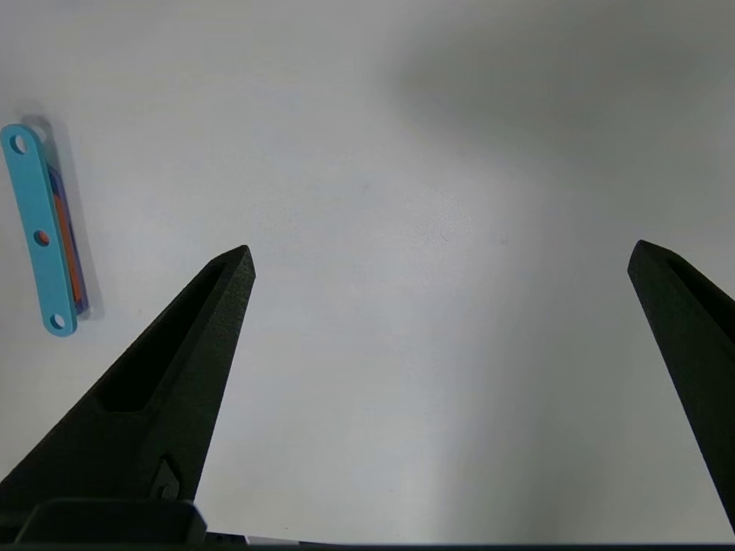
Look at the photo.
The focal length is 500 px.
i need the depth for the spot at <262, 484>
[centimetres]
32.0
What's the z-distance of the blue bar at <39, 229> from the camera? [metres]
0.282
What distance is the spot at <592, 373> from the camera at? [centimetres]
24.6
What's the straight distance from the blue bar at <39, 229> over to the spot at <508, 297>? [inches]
9.9
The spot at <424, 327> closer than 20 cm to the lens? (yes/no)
no
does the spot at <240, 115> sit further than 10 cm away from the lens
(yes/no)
yes
